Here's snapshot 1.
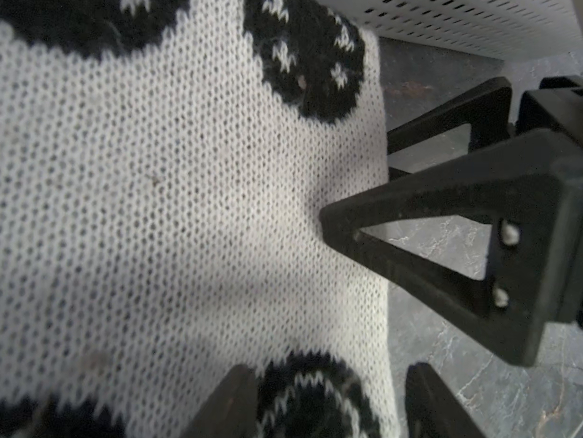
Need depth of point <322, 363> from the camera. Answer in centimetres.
Approx. 13.7 cm.
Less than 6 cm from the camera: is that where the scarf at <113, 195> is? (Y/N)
N.
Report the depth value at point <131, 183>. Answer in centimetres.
Approx. 10.9 cm.
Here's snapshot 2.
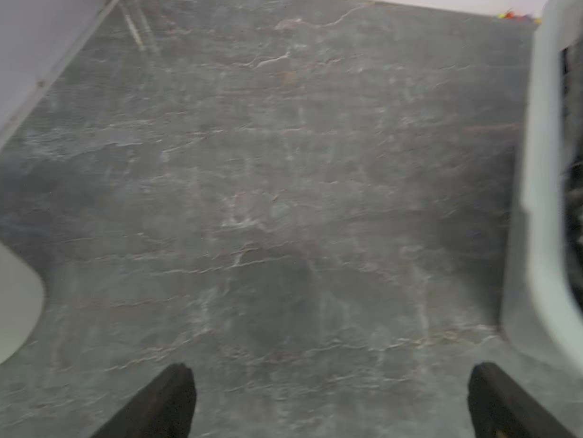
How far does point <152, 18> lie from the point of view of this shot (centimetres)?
Approx. 37.1 cm.
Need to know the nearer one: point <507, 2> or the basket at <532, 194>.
The basket at <532, 194>.
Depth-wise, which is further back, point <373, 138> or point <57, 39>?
Point <57, 39>.
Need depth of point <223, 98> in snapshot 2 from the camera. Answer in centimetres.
Approx. 31.2 cm.
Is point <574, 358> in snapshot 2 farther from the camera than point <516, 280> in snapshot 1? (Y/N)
Y.
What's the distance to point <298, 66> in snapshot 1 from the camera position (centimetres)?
Approx. 13.6 cm.
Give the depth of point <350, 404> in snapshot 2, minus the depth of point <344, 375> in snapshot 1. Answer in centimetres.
5.3 cm.
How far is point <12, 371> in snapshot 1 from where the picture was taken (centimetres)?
Approx. 9.6 cm.
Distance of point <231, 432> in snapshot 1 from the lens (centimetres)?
Approx. 8.0 cm.
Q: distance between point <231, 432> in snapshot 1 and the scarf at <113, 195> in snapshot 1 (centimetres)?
Approx. 7.3 cm.
